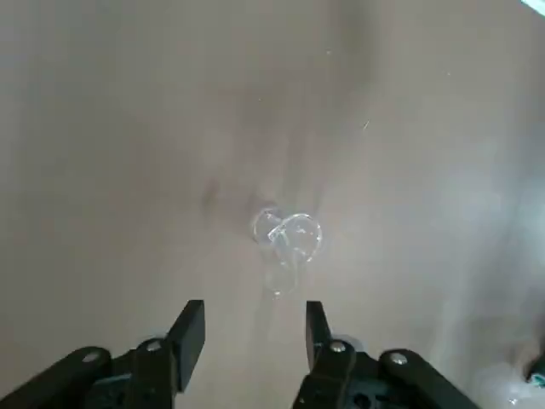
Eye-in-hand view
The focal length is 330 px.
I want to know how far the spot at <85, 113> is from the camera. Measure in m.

0.257

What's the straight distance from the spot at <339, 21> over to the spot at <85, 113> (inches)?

10.1

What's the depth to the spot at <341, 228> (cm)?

38.4

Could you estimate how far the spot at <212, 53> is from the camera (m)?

0.289

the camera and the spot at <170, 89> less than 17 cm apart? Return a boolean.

False

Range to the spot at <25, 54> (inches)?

9.3

